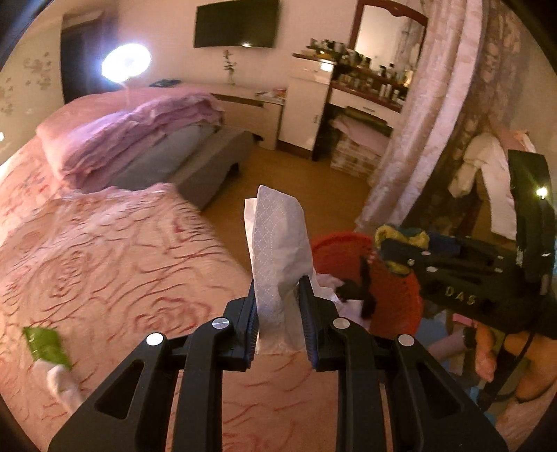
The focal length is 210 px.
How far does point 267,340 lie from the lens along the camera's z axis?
0.107 metres

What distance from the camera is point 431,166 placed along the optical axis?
53.5cm

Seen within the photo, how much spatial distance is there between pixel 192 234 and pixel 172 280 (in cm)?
6.3

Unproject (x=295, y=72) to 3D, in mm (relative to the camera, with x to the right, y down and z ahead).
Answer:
(118, -1061, 1145)

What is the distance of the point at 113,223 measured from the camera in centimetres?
22.5

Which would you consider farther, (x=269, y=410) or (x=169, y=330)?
(x=169, y=330)

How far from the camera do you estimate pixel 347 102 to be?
1.166m

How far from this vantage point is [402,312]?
290 mm

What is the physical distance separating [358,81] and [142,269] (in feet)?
5.525

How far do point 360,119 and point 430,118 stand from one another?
40.98 inches

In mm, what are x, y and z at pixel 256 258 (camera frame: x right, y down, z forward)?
(-11, 14, 114)

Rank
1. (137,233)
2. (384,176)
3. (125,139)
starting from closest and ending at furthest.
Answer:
(137,233) → (125,139) → (384,176)

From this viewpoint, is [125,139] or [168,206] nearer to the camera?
[168,206]

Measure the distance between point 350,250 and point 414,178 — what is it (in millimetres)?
490

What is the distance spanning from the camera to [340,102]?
1.185 m

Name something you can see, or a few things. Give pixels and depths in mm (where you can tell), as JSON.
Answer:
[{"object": "white wad", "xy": [62, 382]}, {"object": "red basket", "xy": [337, 250], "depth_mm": 347}, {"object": "pink bedspread", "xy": [122, 264], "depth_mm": 192}, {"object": "green packet", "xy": [47, 347]}, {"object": "white embossed tissue", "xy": [278, 243], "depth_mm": 124}]

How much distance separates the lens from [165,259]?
0.209 m

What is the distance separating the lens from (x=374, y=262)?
350 millimetres
